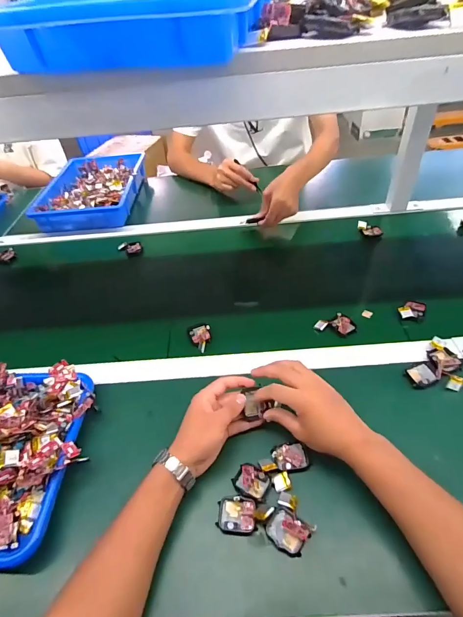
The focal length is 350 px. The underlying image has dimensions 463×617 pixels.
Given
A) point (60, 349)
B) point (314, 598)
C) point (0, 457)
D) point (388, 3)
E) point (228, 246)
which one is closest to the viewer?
point (388, 3)

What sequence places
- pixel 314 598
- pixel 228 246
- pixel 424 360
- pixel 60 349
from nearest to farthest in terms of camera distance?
pixel 314 598 < pixel 424 360 < pixel 60 349 < pixel 228 246

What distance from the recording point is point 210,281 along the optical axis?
0.866 m

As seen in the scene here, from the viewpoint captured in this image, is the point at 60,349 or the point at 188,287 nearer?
the point at 60,349

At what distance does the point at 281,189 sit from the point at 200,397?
49.4 cm

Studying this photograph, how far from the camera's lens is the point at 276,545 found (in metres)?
0.395

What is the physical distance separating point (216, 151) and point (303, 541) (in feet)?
3.402

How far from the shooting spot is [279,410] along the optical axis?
18.11 inches

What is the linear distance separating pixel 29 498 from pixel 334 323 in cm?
50.3

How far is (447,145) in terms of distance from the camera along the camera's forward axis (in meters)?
2.254

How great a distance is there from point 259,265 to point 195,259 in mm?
157

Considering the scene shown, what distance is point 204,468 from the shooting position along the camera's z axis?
0.435 m

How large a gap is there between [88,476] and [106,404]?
100mm

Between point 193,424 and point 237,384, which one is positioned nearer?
point 193,424

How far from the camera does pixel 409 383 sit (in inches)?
20.56

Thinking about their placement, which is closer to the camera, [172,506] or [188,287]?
[172,506]

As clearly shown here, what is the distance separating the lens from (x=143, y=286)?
2.687 ft

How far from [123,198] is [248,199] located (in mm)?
358

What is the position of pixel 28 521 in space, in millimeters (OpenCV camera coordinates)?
(-243, 256, 424)

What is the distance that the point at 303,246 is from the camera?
0.832m

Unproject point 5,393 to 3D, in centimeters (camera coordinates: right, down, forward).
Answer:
(-31.9, 12.0, 49.8)

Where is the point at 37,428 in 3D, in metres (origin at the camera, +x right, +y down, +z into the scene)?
(-0.258, 0.160, 0.471)

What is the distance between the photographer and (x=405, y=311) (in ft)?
2.010
